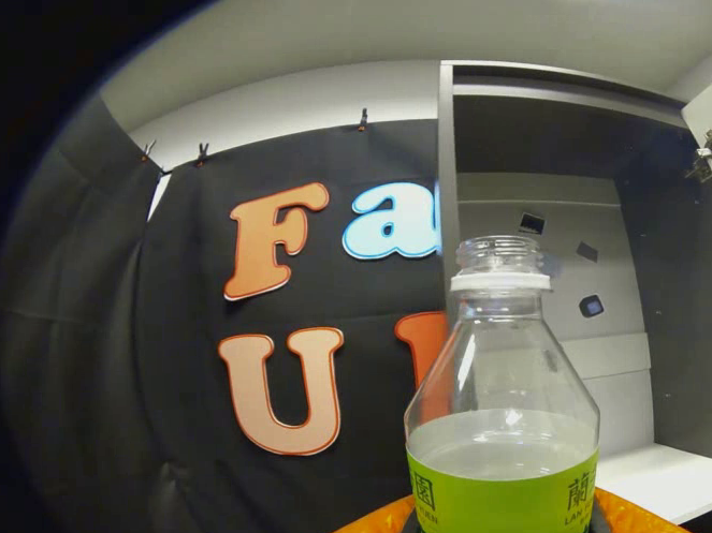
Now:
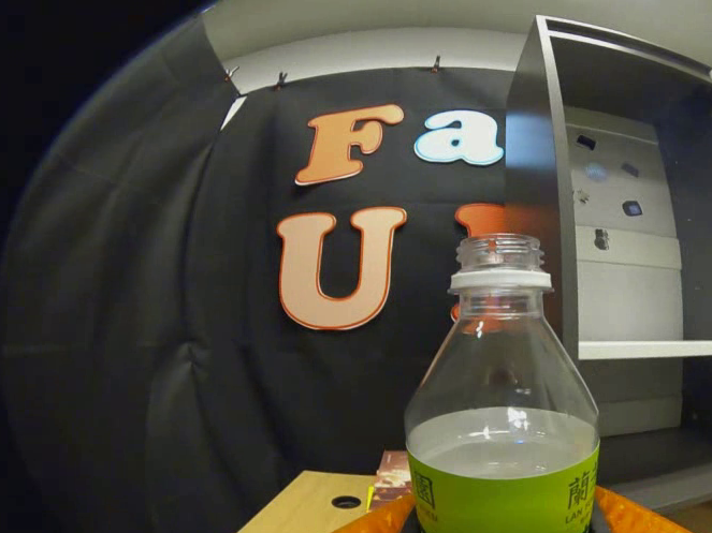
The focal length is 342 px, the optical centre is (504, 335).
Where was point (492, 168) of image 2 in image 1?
[429, 261]
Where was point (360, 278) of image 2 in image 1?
[309, 405]
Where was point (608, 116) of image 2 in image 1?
[557, 178]
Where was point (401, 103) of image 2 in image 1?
[325, 180]
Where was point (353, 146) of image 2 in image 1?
[278, 245]
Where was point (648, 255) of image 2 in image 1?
[609, 362]
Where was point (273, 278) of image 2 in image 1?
[227, 402]
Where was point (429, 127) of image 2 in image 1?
[357, 210]
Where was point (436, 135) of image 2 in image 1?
[366, 221]
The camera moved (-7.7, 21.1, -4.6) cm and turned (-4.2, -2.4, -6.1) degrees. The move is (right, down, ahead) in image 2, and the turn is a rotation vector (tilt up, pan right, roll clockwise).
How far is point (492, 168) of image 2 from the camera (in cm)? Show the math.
Match in image 1: (429, 261)
Lens distortion: too large to triangulate
Estimated depth ≈ 73.7 cm
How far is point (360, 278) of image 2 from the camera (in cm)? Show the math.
Match in image 1: (309, 405)
Lens distortion: too large to triangulate
Estimated depth ≈ 67.8 cm
